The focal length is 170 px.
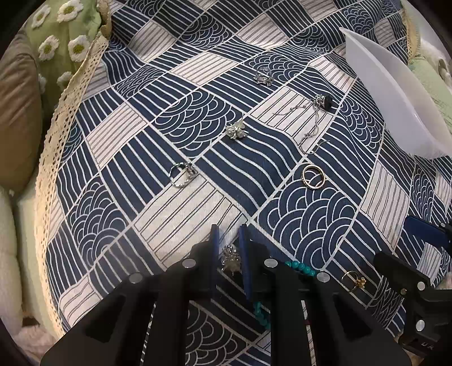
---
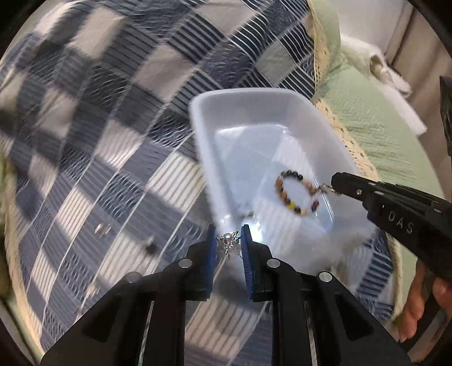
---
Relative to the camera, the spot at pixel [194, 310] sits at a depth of 6.6 inches.
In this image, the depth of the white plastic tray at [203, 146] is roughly 7.8 inches.
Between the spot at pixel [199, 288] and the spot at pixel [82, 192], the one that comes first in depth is the spot at pixel [199, 288].
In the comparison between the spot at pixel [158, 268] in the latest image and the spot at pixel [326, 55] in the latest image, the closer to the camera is the spot at pixel [158, 268] in the latest image.
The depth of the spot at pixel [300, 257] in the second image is 8.1 inches.
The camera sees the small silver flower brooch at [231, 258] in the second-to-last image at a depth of 4.6 inches.
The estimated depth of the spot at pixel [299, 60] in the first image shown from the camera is 7.9 inches.
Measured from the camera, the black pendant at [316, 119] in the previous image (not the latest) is 6.2 inches away.
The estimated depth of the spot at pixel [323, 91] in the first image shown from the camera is 6.9 inches.
